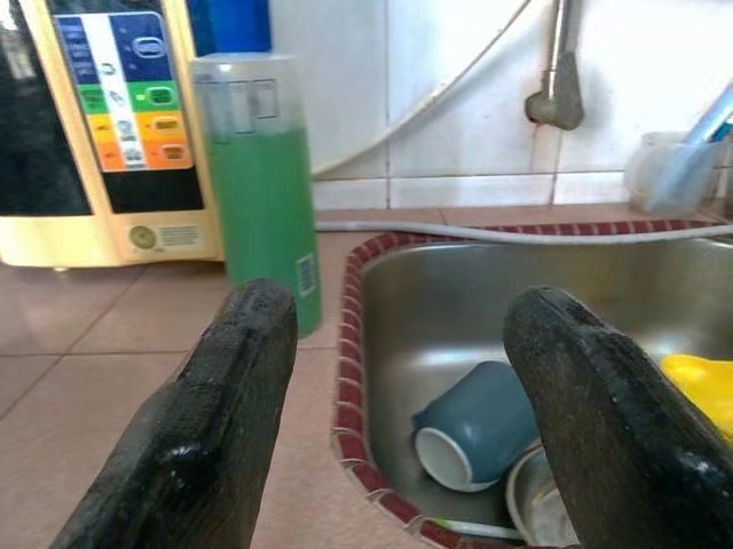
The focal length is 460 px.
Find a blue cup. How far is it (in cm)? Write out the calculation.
Location: (477, 422)
Opposite edges: (447, 391), (508, 468)
Size in the image = √((508 − 447)² + (468 − 391)²) = 98 px
Real size ≈ 7.3 cm
Depth = focal length × real size ÷ size in the image = 460 × 7.3 ÷ 98 = 34.3 cm
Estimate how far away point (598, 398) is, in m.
0.069
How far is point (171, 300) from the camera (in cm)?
34.8
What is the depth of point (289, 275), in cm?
27.8
